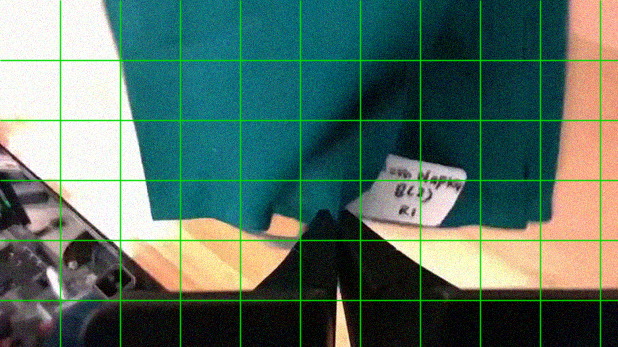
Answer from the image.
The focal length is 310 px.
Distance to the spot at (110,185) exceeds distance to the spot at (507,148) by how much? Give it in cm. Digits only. 24
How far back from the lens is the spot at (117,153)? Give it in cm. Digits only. 32
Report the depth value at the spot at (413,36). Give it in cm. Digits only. 13
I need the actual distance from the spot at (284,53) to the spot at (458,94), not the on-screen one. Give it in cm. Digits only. 8
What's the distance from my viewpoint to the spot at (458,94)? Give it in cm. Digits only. 13
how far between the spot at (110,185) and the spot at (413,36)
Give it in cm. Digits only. 38
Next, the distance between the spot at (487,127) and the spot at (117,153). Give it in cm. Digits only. 33
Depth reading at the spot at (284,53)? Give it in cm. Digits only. 15
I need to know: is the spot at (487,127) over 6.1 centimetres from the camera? yes
